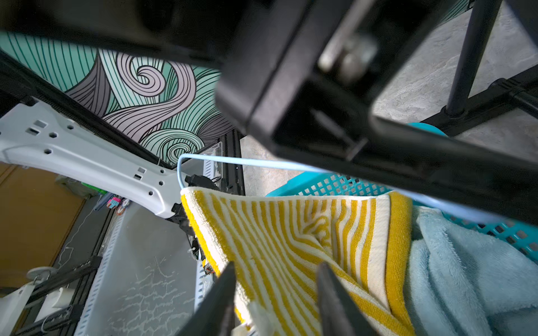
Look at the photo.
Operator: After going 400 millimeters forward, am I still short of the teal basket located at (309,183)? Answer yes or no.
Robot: no
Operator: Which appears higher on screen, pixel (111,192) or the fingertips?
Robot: pixel (111,192)
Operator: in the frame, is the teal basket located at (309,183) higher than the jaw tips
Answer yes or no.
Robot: yes
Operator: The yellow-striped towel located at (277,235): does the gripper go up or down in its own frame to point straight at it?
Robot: down
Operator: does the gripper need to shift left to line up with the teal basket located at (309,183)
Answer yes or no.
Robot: no
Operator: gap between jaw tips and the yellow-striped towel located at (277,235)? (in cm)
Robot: 9.3
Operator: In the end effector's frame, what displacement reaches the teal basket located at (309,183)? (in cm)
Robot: right 5.1, down 6.0 and forward 18.0
